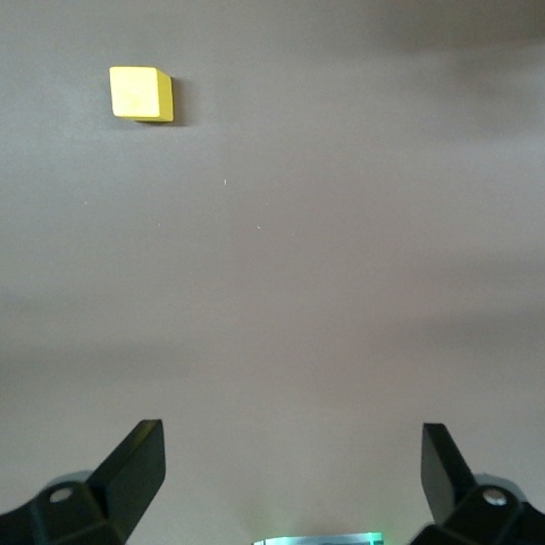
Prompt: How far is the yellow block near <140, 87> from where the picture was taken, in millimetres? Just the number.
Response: 457

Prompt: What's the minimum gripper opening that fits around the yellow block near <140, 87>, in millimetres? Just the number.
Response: 62

